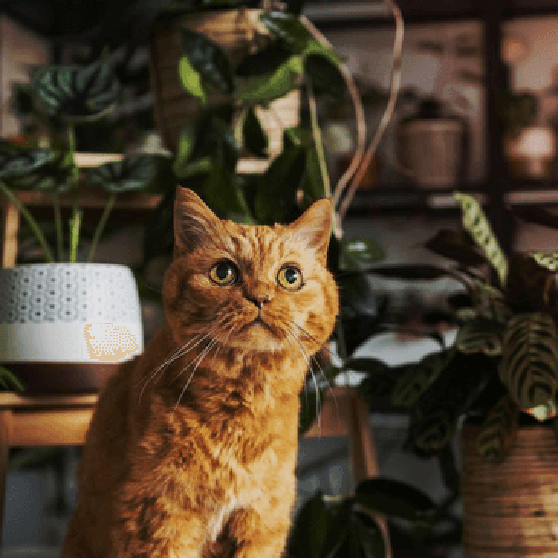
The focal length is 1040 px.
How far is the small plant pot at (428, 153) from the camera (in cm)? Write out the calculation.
Opposite edges: (432, 118), (432, 189)
True size ≈ 15.9 cm
Size in the image = 189 − 118 = 71 px
Distance from the camera = focal length × true size ÷ size in the image = 1040 × 15.9 ÷ 71 = 232.9 cm
